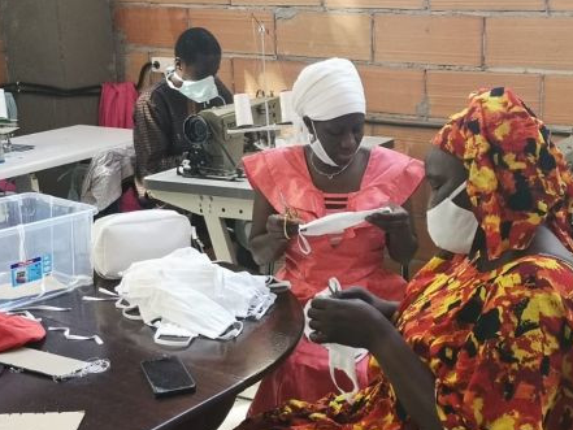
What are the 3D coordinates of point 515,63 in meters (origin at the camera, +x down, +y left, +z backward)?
(-0.65, -0.97, -3.54)

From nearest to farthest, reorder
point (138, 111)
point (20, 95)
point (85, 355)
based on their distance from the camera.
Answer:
1. point (85, 355)
2. point (138, 111)
3. point (20, 95)

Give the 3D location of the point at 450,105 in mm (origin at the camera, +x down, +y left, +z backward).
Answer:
(-492, -735, -3776)

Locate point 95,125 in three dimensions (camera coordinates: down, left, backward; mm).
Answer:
(-516, 1094, -5032)

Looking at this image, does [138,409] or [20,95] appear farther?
[20,95]

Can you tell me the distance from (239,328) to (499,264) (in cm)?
63

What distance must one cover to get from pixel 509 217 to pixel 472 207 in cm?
10

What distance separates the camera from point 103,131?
4.51 metres

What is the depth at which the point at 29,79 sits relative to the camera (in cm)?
494

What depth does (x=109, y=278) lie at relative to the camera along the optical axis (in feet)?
7.00

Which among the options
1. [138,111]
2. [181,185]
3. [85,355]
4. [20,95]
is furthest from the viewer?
[20,95]

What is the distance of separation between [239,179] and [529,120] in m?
1.84

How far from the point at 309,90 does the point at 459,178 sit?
3.16 feet

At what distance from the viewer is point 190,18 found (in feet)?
15.0

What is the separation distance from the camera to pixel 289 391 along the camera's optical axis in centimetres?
215

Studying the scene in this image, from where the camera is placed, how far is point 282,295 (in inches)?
80.1

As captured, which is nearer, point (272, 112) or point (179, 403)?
point (179, 403)

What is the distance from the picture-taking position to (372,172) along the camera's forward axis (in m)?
2.46

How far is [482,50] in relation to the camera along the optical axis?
3.62 meters

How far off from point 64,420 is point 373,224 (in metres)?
1.04

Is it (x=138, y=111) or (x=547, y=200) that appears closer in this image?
(x=547, y=200)

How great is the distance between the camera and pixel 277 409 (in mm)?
1866

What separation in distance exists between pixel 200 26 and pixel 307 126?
2.26 m
